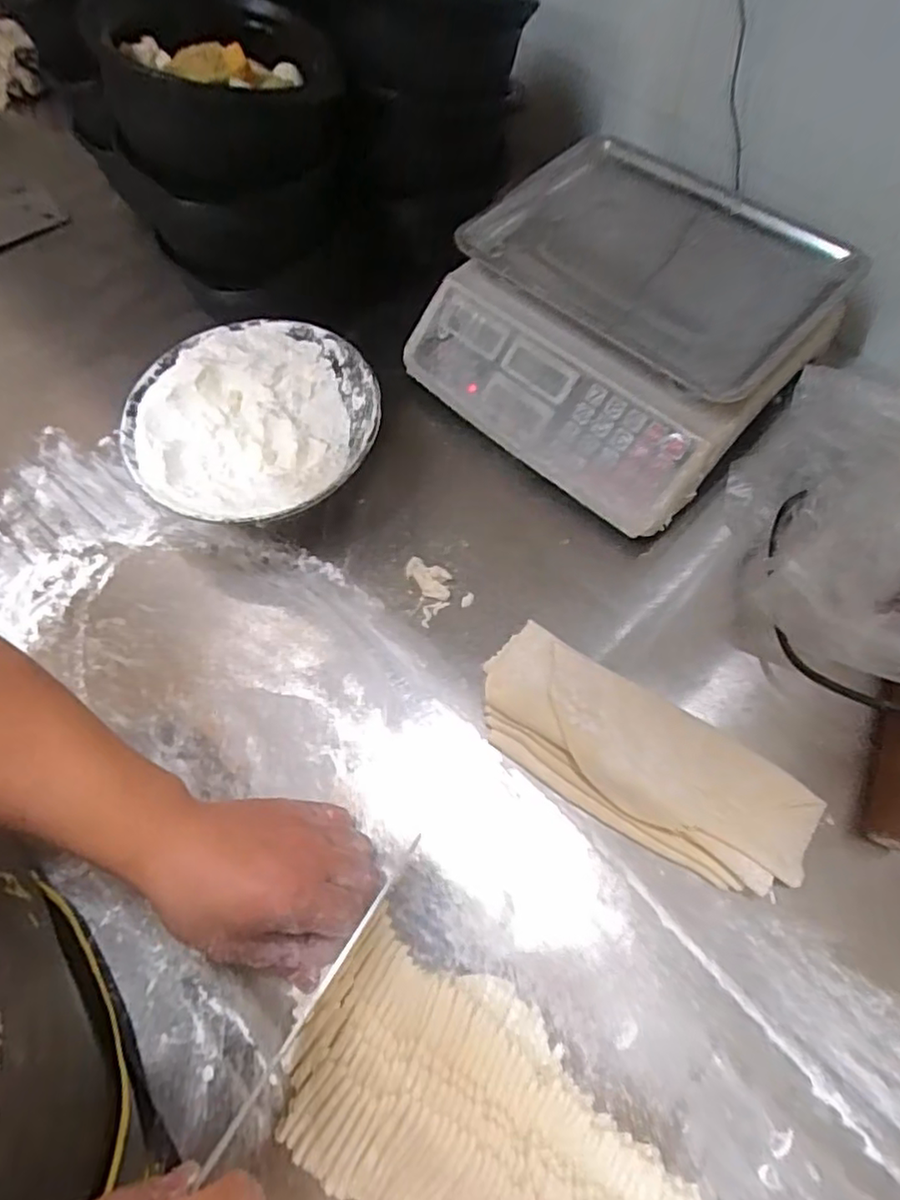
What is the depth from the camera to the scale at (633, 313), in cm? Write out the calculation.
Opposite edges: (470, 219), (754, 420)
Real size across the view ≈ 29.7 cm
Size in the image = √((754 - 470)² + (420 - 219)²) = 348 px
Focal length ≈ 640 px
Depth = focal length × real size / size in the image = 640 × 29.7 / 348 = 54.6 cm
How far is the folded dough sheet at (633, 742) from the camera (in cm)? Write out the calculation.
Opposite edges: (484, 675), (803, 860)
Real size across the view ≈ 25.0 cm
Size in the image = √((803 - 484)² + (860 - 675)²) = 369 px
Depth = focal length × real size / size in the image = 640 × 25.0 / 369 = 43.4 cm
